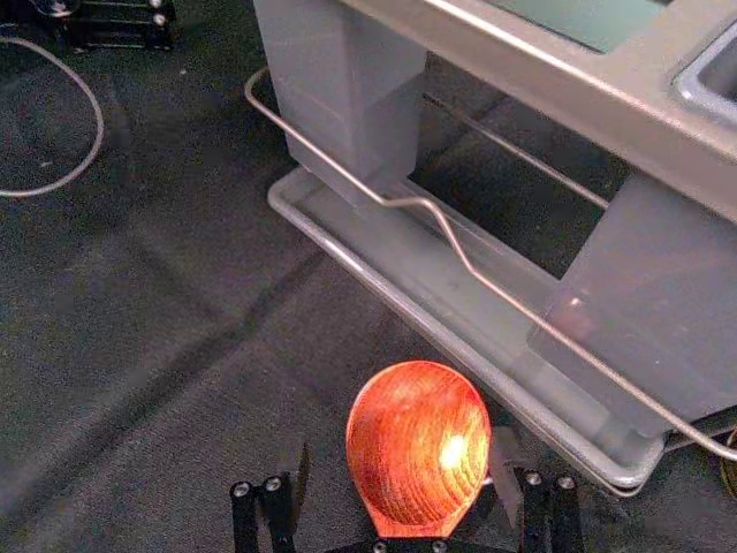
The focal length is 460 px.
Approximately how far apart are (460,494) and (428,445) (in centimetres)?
2.3

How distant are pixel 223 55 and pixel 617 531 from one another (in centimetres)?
39.4

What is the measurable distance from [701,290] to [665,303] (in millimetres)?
12

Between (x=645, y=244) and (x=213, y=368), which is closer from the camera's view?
(x=645, y=244)

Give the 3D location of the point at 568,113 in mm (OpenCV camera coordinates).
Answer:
(43, -36, 97)

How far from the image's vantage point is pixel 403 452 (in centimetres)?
19.6

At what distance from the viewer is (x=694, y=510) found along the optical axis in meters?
0.202

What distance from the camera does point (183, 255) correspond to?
266 mm

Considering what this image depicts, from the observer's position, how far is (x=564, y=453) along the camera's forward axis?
8.04 inches

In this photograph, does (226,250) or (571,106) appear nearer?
(571,106)

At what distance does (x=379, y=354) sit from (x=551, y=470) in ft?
0.316

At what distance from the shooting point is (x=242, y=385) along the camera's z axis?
0.229m

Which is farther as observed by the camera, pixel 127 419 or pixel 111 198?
pixel 111 198

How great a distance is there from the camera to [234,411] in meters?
0.223

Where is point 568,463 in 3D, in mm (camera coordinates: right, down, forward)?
(92, 85, 207)

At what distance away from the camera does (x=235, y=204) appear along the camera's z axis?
285mm

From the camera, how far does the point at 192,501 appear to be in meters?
0.205
